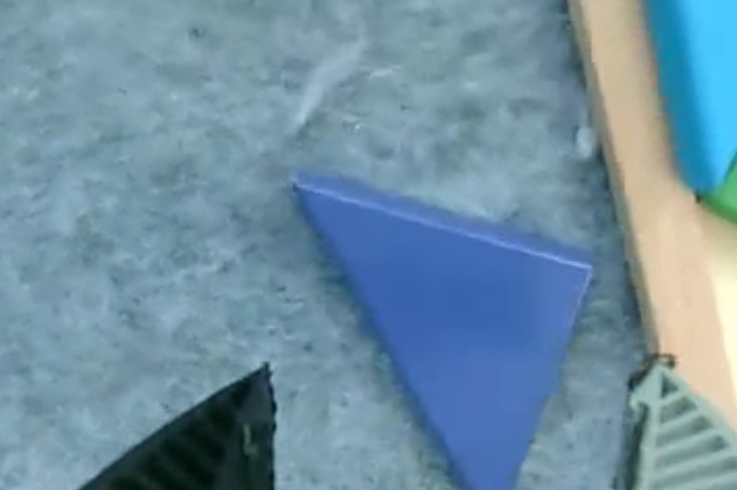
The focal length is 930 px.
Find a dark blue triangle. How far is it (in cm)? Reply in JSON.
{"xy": [461, 308], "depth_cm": 14.7}
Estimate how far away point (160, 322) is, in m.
0.155
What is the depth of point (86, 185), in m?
0.150
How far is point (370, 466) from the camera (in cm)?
15.8
